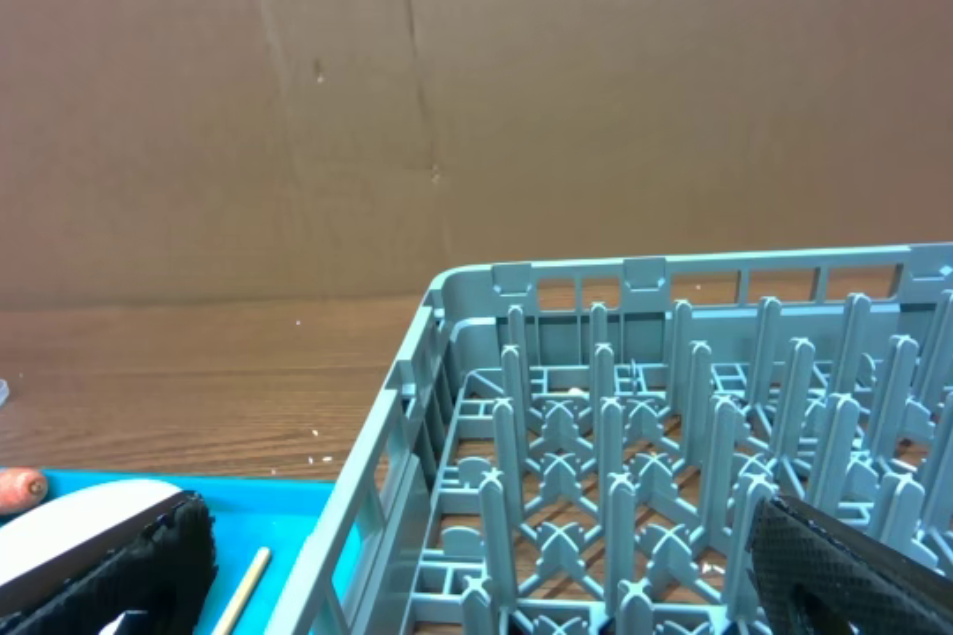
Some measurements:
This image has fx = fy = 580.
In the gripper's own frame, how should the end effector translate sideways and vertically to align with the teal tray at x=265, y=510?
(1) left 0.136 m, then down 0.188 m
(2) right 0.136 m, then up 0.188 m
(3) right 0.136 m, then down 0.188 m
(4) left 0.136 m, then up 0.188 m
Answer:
1
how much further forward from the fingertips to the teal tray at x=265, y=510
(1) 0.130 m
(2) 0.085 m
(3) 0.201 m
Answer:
3
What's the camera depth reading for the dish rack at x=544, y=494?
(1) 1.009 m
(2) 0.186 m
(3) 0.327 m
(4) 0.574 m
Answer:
3
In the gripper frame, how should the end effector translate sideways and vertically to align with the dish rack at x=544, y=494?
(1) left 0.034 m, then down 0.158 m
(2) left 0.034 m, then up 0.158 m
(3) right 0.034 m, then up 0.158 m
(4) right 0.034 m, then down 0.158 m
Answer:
4
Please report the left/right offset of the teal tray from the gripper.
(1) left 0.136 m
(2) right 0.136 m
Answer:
1
